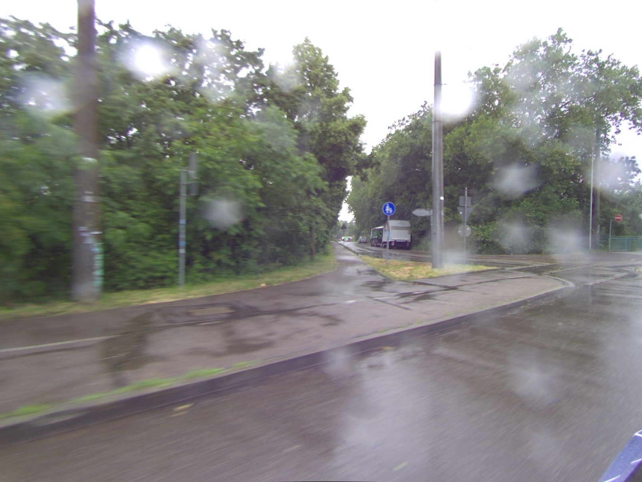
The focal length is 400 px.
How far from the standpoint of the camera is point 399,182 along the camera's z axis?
52.9 meters

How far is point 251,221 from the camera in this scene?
41.3 feet

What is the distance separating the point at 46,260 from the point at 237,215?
5153mm

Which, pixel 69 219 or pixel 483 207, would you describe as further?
pixel 483 207

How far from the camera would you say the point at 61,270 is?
8781 millimetres

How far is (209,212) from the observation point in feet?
35.0

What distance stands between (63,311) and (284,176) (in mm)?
6865

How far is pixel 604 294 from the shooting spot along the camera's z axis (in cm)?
995

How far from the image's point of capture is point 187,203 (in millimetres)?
11334

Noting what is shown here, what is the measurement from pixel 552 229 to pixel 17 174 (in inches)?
1348

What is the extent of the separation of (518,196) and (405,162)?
13.6 metres

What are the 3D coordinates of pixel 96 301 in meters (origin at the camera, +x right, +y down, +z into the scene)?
(-4.44, 1.14, 7.98)

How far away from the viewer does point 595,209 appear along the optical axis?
108 feet

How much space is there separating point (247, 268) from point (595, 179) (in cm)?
3222

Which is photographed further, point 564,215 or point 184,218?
point 564,215

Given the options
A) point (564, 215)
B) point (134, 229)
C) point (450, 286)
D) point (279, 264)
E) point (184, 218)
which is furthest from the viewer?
point (564, 215)

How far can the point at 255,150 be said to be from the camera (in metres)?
12.1

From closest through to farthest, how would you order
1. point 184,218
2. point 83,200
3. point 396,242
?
1. point 83,200
2. point 184,218
3. point 396,242

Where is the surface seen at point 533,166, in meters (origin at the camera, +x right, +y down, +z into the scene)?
(18.19, -6.15, 33.66)

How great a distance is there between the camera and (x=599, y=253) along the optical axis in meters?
30.8

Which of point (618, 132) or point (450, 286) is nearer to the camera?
point (450, 286)

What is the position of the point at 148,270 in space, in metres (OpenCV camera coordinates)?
(-4.21, 0.69, 9.81)

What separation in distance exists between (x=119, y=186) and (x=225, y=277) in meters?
3.67
